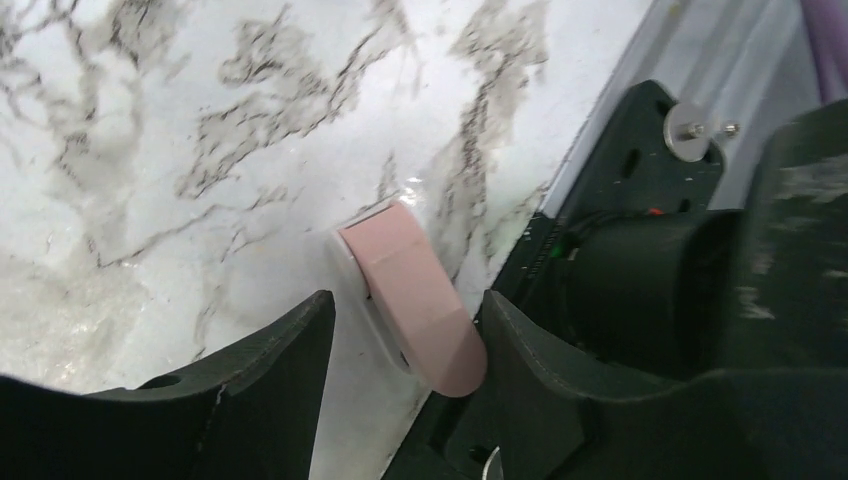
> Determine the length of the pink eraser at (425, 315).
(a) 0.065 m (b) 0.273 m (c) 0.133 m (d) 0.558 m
a
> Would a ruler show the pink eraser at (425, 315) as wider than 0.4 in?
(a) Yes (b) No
a
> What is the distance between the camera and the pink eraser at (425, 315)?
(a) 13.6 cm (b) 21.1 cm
a
